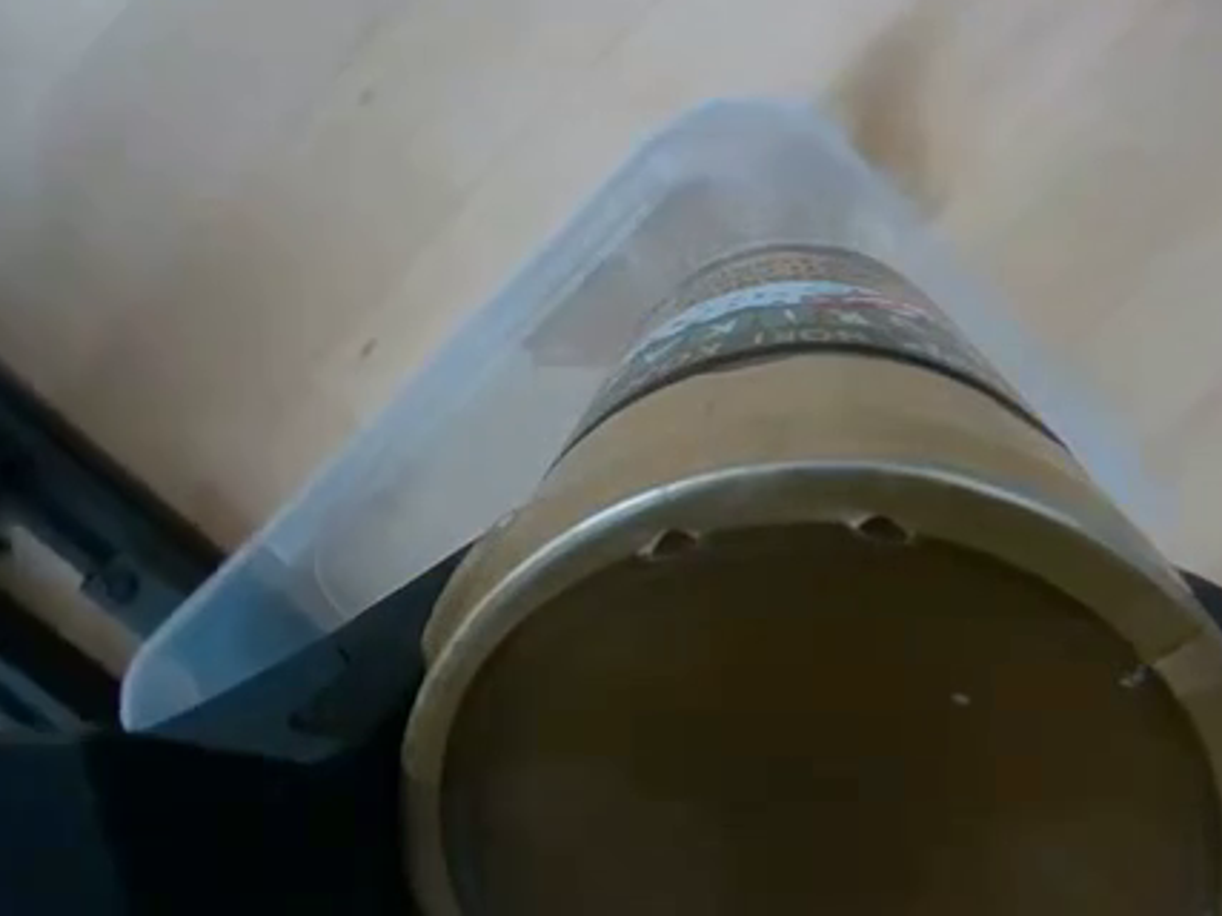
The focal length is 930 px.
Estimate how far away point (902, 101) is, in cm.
24.9
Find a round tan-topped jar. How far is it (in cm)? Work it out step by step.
Position in the image: (834, 605)
Opposite edges: (453, 578), (1177, 578)
Span in pixels = 1177 - 453 = 724 px
Actual span ≈ 5.2 cm
Distance from the camera = focal length × actual span / span in pixels = 930 × 5.2 / 724 = 6.7 cm
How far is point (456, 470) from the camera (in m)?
0.273
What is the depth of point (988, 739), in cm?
6.6
